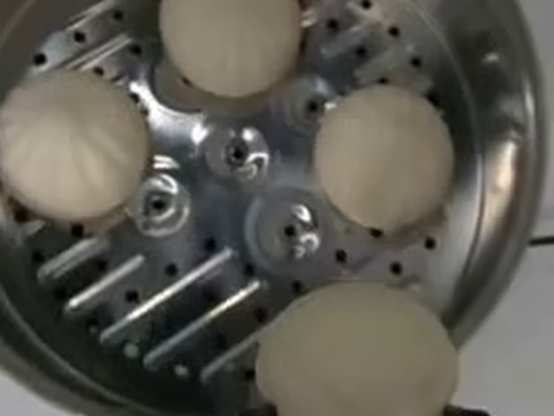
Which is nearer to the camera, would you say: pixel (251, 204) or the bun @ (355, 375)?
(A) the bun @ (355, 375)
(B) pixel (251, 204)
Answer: A
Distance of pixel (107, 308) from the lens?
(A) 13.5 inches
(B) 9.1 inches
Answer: A
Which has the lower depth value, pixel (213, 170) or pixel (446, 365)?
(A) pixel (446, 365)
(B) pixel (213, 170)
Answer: A
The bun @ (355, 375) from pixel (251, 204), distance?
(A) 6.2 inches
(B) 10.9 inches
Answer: A
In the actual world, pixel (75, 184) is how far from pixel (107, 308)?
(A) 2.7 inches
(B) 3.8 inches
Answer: A
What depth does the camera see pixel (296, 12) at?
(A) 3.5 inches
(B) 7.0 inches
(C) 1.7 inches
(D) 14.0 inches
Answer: D
